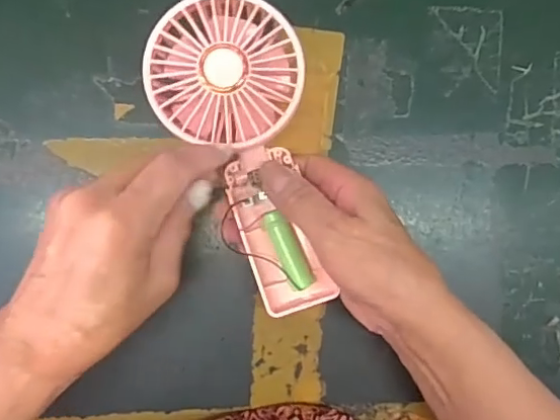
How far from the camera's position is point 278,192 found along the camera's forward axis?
0.314 metres

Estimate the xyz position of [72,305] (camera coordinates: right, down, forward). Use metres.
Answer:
(-0.093, 0.043, 0.259)

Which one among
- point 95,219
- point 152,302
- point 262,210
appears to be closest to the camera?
point 95,219

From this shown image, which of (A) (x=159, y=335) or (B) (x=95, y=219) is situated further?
(A) (x=159, y=335)

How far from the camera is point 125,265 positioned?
256 millimetres

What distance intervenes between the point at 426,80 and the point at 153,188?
19.8cm

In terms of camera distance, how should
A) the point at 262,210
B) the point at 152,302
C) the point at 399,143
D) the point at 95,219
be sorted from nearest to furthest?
the point at 95,219, the point at 152,302, the point at 262,210, the point at 399,143

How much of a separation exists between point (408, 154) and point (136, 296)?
0.639 ft

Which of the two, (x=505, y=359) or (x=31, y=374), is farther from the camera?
(x=505, y=359)

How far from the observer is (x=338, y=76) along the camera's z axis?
36.3 cm

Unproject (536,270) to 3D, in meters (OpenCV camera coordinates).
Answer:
(0.168, 0.040, 0.369)

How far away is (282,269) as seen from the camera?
0.334m

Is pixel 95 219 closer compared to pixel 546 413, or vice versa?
pixel 95 219

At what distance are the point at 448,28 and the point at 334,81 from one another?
0.081m

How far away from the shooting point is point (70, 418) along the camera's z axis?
35.9 centimetres

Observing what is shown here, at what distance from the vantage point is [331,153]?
36.4cm

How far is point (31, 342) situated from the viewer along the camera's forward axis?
26.1cm

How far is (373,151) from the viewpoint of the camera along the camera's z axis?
36.6 cm

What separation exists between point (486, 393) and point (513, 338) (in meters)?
0.092

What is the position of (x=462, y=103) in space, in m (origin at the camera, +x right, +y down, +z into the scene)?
(0.118, -0.069, 0.368)

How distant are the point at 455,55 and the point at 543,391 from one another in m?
0.209

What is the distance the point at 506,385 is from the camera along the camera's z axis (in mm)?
293

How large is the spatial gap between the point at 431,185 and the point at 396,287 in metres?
0.108
